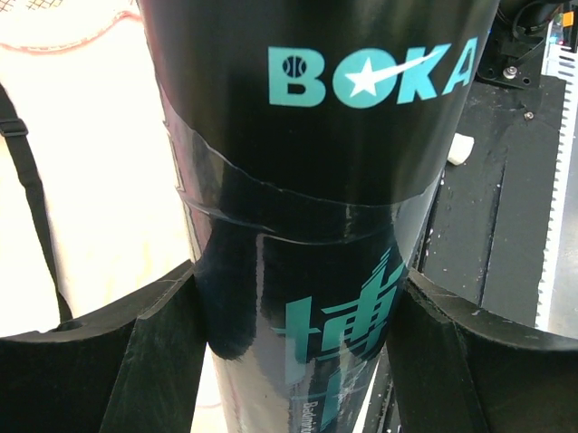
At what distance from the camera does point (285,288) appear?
Point (285,288) lies at roughly 0.080 m from the camera.
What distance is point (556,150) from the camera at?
The z-distance from the camera to point (556,150) is 0.373 m.
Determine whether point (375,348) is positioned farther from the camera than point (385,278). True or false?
true
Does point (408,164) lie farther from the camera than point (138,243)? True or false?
false
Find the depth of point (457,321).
Seen from the camera, point (457,321) lies at a depth of 0.078 m.
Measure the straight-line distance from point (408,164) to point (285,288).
The estimated distance from point (285,288) to point (408,164) is 0.038 m.
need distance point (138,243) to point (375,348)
The distance separating point (138,243) and point (375,348) is roughly 0.307 m.
